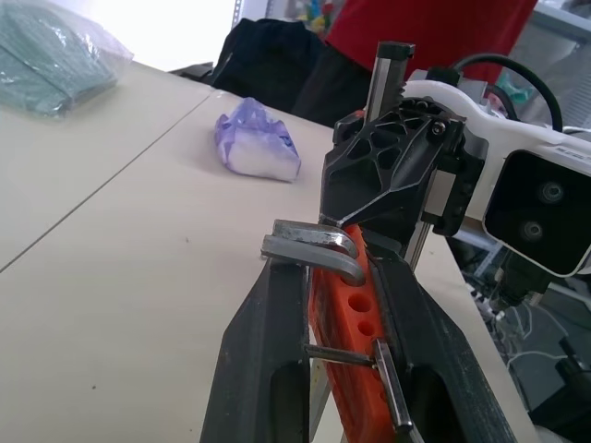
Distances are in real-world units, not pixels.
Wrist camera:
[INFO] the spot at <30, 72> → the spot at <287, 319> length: 48 centimeters
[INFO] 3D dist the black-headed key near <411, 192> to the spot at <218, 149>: no black-headed key in this image
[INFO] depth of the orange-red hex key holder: 7 centimeters
